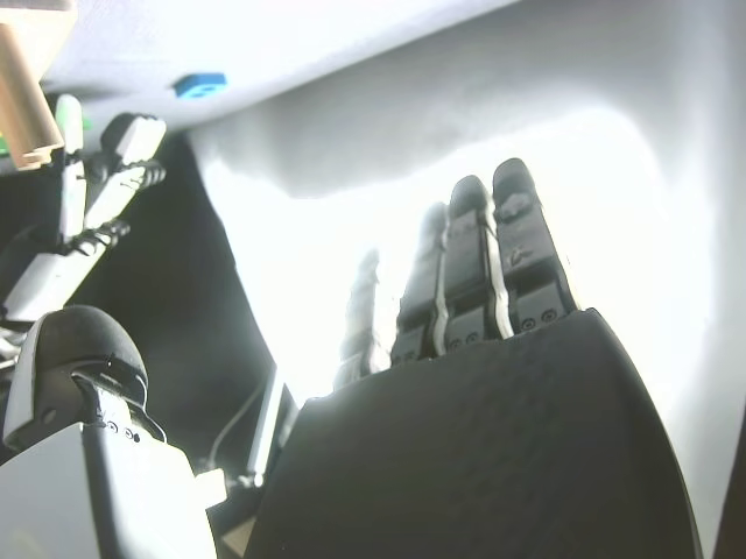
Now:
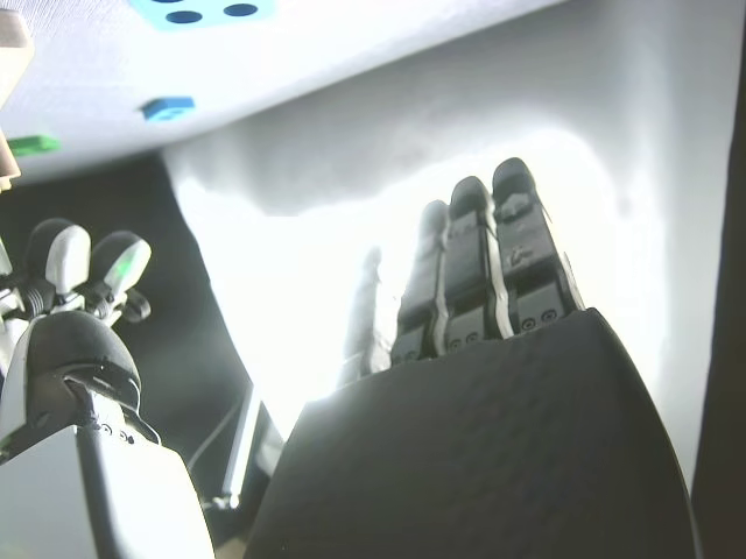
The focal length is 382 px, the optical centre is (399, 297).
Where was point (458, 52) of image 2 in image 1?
[500, 26]
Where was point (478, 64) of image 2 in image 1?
[521, 38]
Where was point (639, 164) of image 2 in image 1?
[692, 146]
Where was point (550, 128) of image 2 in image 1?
[596, 107]
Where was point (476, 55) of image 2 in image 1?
[519, 28]
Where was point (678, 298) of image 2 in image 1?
[727, 289]
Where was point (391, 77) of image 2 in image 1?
[426, 53]
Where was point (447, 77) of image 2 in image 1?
[486, 52]
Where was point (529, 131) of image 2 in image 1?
[573, 109]
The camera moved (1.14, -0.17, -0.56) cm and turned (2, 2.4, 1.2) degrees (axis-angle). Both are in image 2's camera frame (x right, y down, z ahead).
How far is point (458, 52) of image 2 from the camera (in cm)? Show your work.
Match in image 1: (500, 26)
Lens distortion: small
Without the rotation = (500, 26) rotated by (-2, -2.4, -1.2) degrees = (476, 46)
Disparity in x = 476 - 458 = 18 px
Pixels from centre = 476 - 399 = 77 px
Depth = (focal length * move right - pixels from centre * move ahead) / disparity = (382 * 1.14 - 77 * (-0.56)) / 18 = (435.48 - (-43.12)) / 18 = 478.6 / 18 = 26.6 cm
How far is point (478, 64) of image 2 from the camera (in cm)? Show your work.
Match in image 1: (521, 38)
Lens distortion: small
Without the rotation = (521, 38) rotated by (-2, -2.4, -1.2) degrees = (496, 58)
Disparity in x = 496 - 478 = 18 px
Pixels from centre = 496 - 399 = 97 px
Depth = (focal length * move right - pixels from centre * move ahead) / disparity = (382 * 1.14 - 97 * (-0.56)) / 18 = (435.48 - (-54.32)) / 18 = 489.8 / 18 = 27.2 cm
